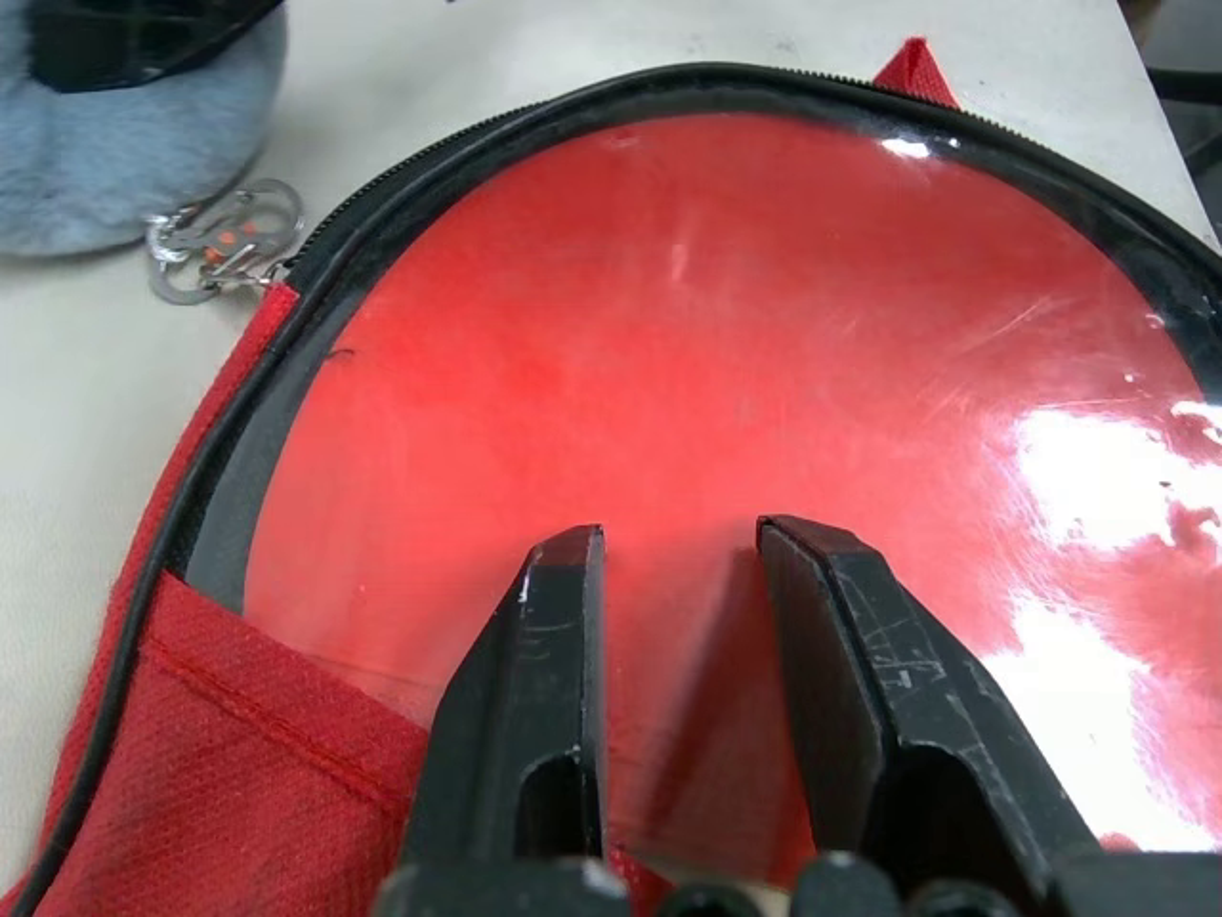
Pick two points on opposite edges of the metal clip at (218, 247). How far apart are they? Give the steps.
Real size: about 2.9 cm
Edge pixels: (152, 270), (301, 219)
Size in pixels = sqrt((301 - 152)^2 + (270 - 219)^2) = 157 px
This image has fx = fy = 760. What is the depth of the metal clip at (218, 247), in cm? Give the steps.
Distance from the camera = focal length * real size / size in pixels = 760 * 2.9 / 157 = 14.0 cm
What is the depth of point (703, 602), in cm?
10.4
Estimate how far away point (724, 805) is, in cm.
9.1
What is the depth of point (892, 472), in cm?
11.5
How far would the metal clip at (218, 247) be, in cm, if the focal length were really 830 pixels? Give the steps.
Distance from the camera = focal length * real size / size in pixels = 830 * 2.9 / 157 = 15.3 cm
